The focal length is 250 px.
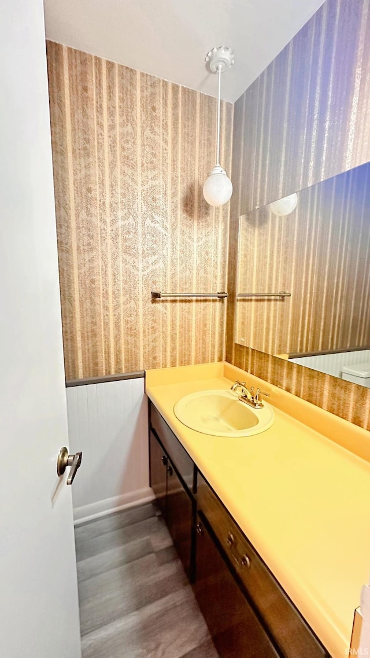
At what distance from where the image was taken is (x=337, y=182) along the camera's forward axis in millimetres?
909

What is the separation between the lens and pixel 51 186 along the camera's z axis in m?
0.61

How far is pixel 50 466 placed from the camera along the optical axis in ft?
1.86

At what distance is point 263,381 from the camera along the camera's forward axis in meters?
1.31

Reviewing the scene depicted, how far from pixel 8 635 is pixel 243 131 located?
191 cm

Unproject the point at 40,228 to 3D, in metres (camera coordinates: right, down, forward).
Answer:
(-0.30, -0.21, 0.53)

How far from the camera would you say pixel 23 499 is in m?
0.43

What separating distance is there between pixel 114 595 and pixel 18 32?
1.80 metres

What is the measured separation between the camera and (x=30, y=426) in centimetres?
46

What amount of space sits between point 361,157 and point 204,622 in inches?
72.6

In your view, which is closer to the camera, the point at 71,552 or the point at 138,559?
the point at 71,552

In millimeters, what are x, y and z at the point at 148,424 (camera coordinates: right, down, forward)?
(-223, 578, 1535)

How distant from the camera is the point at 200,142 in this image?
139 centimetres

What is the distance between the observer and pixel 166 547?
131cm

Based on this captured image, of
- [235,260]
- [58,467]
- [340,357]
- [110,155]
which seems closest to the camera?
[58,467]

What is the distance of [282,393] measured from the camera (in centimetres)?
118

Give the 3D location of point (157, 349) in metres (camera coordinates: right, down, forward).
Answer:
(-0.16, 0.12, 1.48)

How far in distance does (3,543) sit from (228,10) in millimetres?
1673

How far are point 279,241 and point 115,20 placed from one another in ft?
3.60

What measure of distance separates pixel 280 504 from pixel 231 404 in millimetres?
660

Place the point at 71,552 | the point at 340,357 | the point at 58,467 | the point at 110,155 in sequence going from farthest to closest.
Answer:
the point at 110,155
the point at 340,357
the point at 71,552
the point at 58,467

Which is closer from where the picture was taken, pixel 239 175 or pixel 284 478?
pixel 284 478

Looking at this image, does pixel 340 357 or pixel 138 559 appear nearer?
pixel 340 357
